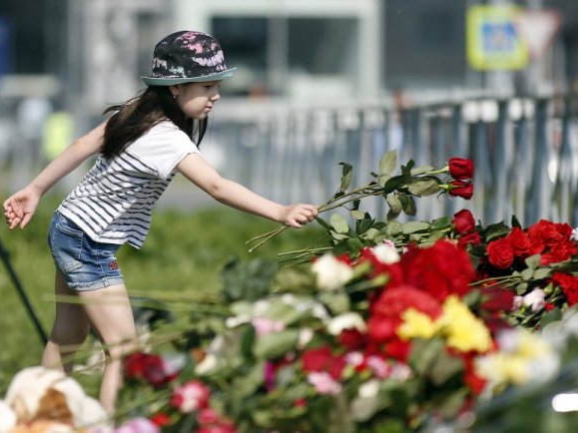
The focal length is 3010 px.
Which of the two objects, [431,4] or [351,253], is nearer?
[351,253]

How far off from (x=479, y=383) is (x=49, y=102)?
7277 cm

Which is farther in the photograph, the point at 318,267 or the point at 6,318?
the point at 6,318

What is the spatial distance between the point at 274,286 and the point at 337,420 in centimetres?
97

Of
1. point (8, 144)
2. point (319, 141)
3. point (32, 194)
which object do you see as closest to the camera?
point (32, 194)

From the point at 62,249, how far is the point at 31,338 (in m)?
6.30

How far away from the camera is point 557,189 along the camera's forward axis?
16.9 metres

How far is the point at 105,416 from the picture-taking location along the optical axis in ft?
22.0

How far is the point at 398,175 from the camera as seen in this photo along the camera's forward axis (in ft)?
29.0

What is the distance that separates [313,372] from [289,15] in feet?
230

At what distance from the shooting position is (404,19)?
7906 centimetres

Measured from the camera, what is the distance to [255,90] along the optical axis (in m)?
72.0

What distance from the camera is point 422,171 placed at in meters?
8.76

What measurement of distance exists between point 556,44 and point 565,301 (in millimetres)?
67893

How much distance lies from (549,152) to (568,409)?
38.5 ft

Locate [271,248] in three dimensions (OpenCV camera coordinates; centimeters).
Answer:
(-15, 27, 2536)

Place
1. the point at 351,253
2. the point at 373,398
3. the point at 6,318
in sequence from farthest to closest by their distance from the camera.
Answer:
1. the point at 6,318
2. the point at 351,253
3. the point at 373,398

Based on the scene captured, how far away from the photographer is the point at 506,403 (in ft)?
18.6

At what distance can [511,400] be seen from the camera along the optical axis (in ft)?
18.6

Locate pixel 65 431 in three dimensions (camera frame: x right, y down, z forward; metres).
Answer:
(-0.50, 0.48, 6.67)

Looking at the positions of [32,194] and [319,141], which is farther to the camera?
[319,141]

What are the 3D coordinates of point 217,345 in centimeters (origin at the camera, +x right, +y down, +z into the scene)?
(-16, 28, 651)

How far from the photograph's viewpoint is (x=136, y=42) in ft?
241
